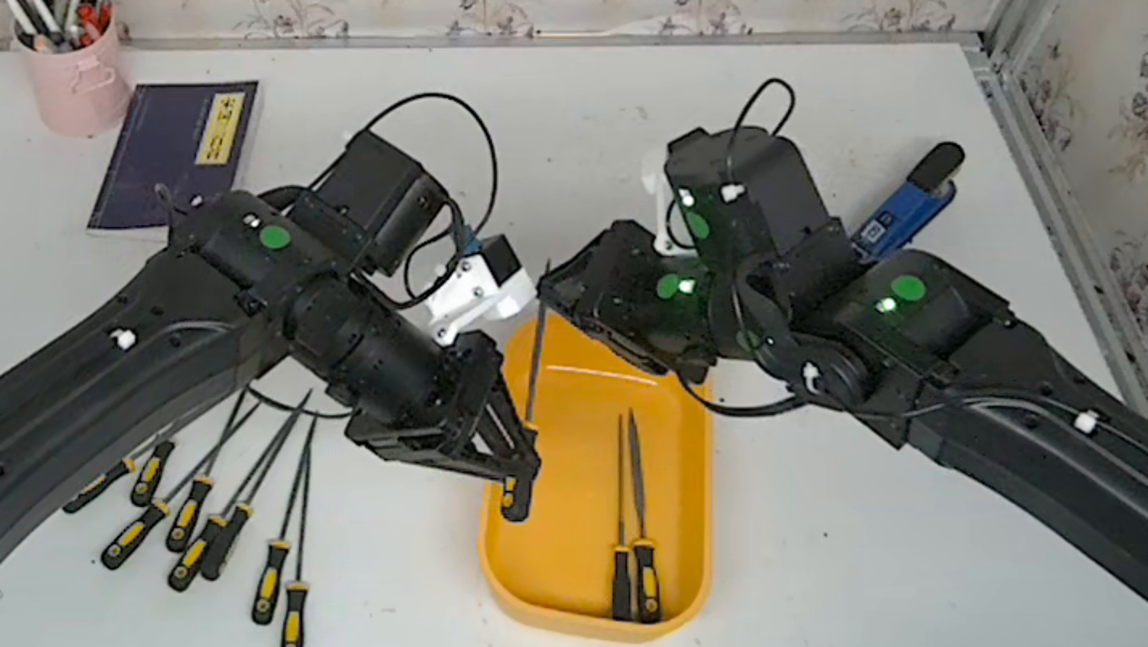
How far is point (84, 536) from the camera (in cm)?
89.9
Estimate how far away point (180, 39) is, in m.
1.258
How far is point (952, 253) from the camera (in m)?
1.083
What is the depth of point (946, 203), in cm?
109.8
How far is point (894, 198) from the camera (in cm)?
105.8
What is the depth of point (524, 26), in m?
1.269
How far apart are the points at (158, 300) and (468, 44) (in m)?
0.776
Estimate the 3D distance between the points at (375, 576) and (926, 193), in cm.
59.8
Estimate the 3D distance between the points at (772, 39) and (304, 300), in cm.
84.9
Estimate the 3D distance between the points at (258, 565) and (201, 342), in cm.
41.6
